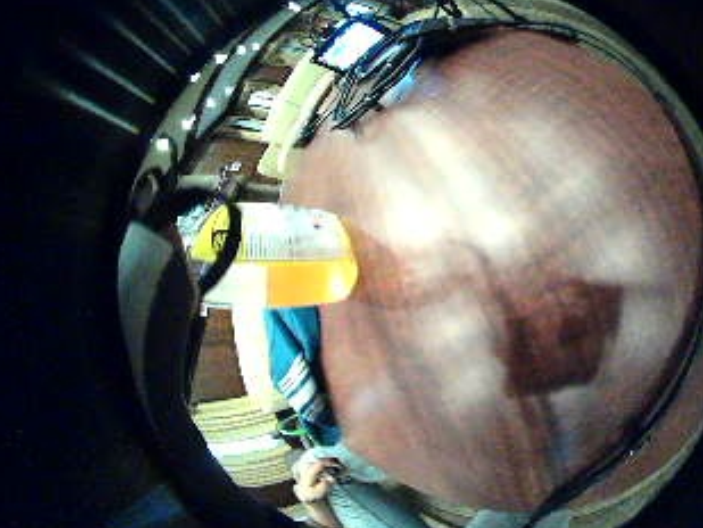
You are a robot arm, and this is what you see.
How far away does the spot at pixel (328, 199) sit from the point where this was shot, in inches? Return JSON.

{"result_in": 8.7}

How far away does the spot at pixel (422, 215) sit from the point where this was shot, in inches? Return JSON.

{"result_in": 4.3}

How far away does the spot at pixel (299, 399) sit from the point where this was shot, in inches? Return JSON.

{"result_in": 7.8}

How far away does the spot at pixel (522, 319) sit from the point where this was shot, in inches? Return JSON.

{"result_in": 2.2}

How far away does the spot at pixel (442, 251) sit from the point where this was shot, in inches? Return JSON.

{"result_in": 3.7}

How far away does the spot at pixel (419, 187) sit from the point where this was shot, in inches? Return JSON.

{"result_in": 4.4}

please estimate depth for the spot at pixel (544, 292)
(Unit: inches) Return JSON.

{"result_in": 1.9}

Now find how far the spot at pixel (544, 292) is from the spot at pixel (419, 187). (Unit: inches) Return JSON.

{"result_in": 3.9}

